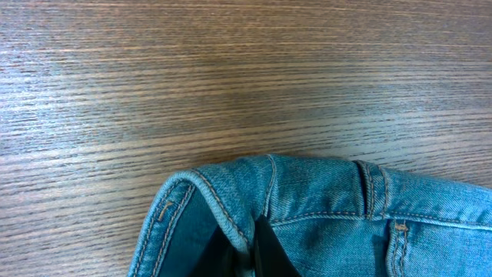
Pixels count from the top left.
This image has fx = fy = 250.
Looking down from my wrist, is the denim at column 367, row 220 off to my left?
no

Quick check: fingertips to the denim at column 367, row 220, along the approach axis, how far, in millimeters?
14

